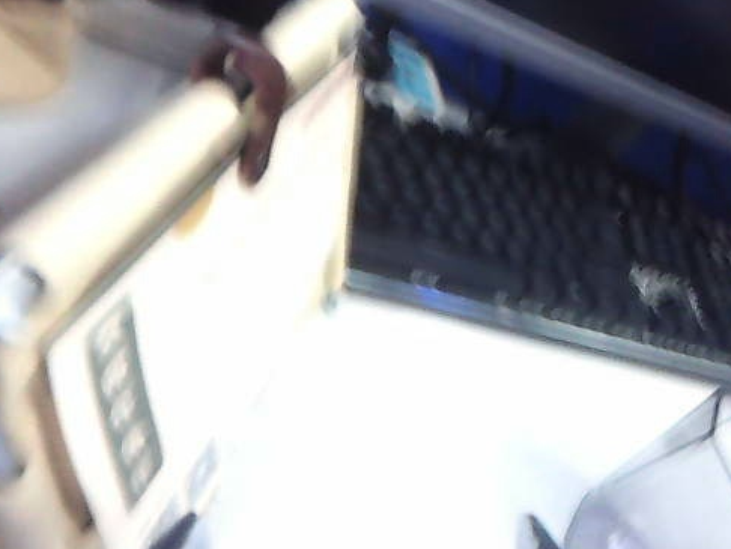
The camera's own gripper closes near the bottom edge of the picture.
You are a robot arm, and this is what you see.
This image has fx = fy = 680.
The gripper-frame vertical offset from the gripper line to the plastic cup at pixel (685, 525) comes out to 0.151 m down.
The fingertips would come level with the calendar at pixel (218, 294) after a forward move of 0.092 m.
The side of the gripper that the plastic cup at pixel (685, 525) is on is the right.
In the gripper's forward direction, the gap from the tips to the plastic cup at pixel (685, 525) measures 0.124 m.
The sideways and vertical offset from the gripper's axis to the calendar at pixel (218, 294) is 0.048 m to the left and 0.021 m down.
